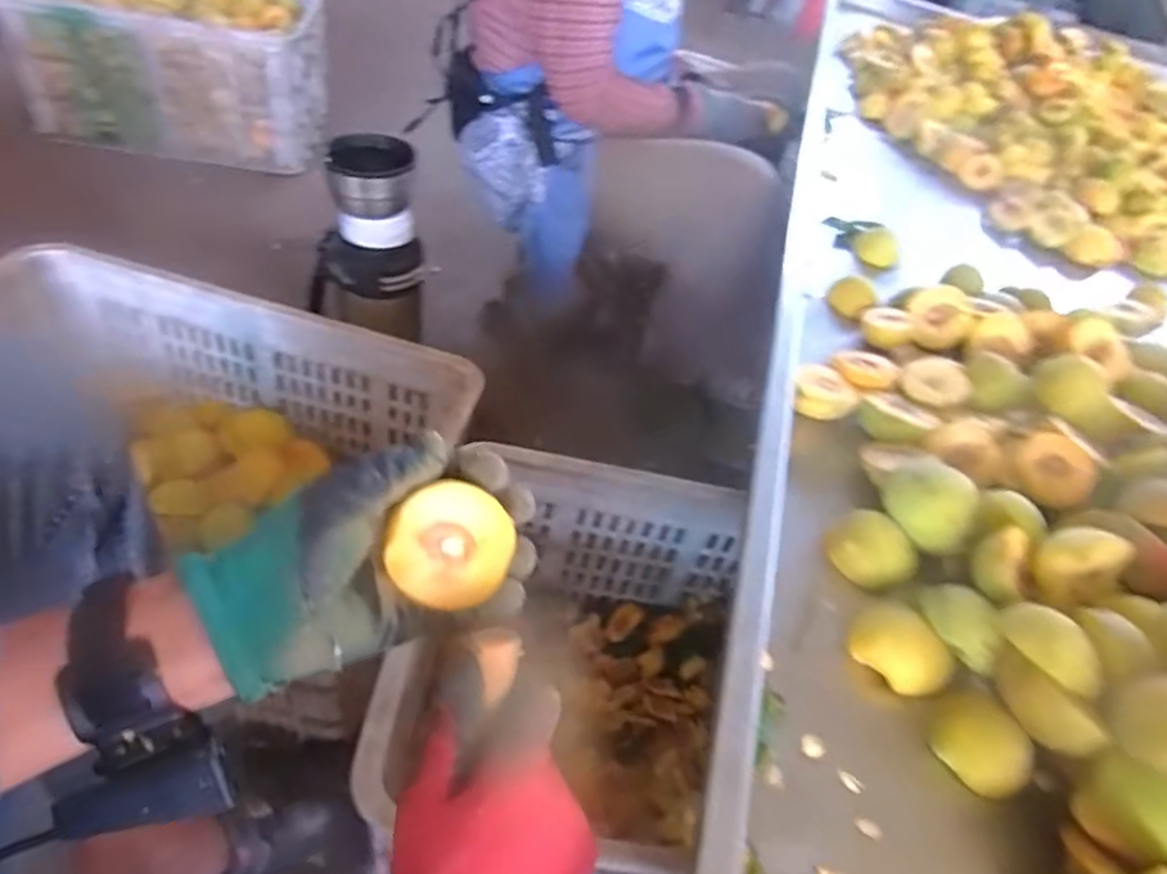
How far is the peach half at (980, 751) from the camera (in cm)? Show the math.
Opposite edges: (939, 702), (1024, 787)
Actual size ≈ 7.4 cm
Size in the image = √((1024 − 939)² + (787 − 702)²) = 120 px
Focal length ≈ 730 px
Distance from the camera = focal length × actual size ÷ size in the image = 730 × 7.4 ÷ 120 = 45.0 cm
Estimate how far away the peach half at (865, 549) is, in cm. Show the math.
Opposite edges: (841, 518), (904, 581)
Actual size ≈ 6.5 cm
Size in the image = √((904 − 841)² + (581 − 518)²) = 89 px
Distance from the camera = focal length × actual size ÷ size in the image = 730 × 6.5 ÷ 89 = 53.3 cm
